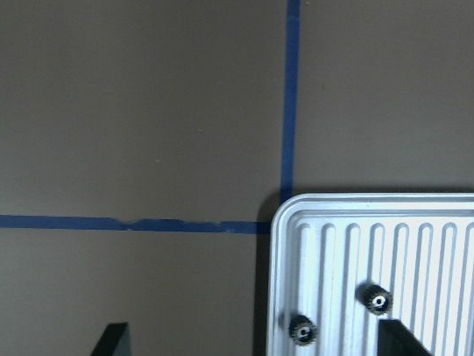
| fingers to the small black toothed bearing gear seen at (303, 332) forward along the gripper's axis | 16.2 cm |
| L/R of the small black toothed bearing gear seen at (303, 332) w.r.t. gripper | Right |
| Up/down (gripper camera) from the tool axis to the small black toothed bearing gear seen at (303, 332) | Down |
